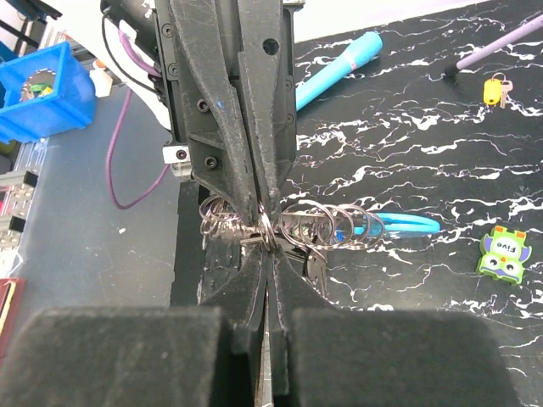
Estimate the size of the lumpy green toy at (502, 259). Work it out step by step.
Actual span ~ 6.7 cm
Endpoints: (497, 279), (510, 231)
Span in pixels = sqrt((510 - 497)**2 + (279 - 231)**2) = 50 px
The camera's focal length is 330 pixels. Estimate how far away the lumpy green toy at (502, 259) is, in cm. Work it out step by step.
Depth = focal length * actual span / span in pixels = 330 * 6.7 / 50 = 44.2 cm
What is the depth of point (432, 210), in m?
0.494
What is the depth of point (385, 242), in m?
0.497
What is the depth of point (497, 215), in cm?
46.7
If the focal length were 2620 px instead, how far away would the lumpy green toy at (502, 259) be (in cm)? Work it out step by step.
Depth = focal length * actual span / span in pixels = 2620 * 6.7 / 50 = 351.1 cm
